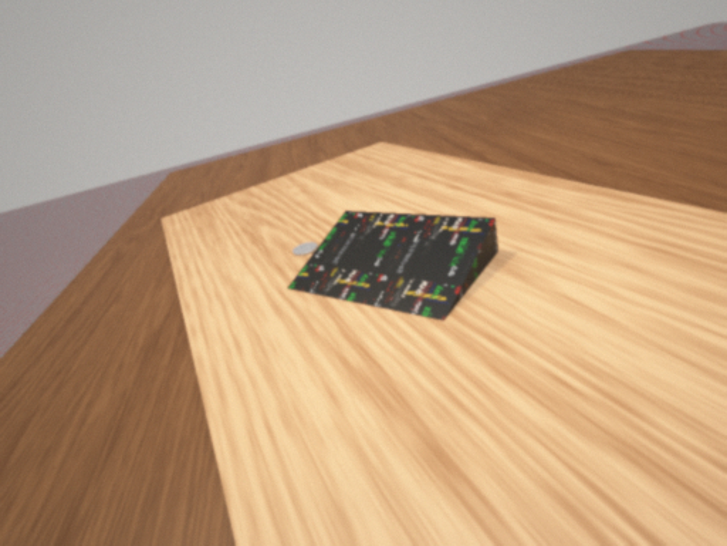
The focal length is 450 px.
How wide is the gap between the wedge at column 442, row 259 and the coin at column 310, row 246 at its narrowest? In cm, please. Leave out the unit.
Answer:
2
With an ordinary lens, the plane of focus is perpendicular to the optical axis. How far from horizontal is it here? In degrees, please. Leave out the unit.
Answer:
62
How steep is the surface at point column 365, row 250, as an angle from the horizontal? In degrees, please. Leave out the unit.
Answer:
17
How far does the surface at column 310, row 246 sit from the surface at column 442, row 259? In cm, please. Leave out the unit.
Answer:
13
